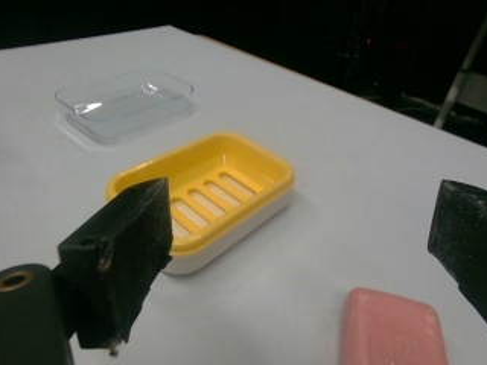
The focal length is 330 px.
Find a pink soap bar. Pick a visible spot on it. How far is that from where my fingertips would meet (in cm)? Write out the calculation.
Where the fingertips would meet: pixel (293, 201), depth: about 11.2 cm
Pink soap bar: pixel (391, 333), depth: about 17.6 cm
Ahead = object depth - fingertip depth = 17.6 - 11.2 = 6.4 cm
Right of the fingertips: about 5.8 cm
Down from the fingertips: about 7.5 cm
Total distance = sqrt(ahead^2 + right^2 + down^2) = sqrt(6.4^2 + 5.8^2 + 7.5^2) = 11.4 cm
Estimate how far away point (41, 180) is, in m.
0.284
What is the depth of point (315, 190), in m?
0.315
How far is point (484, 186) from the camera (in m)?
0.354
